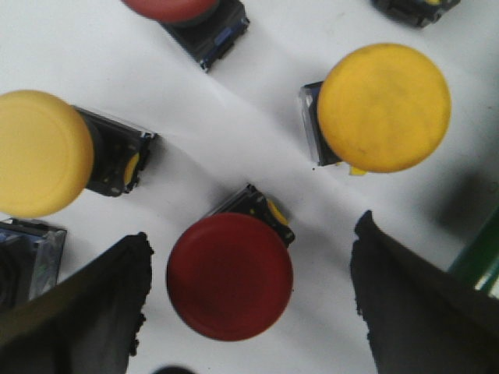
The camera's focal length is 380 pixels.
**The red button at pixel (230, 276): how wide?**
0.038 meters

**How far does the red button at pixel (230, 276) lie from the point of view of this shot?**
0.113 meters

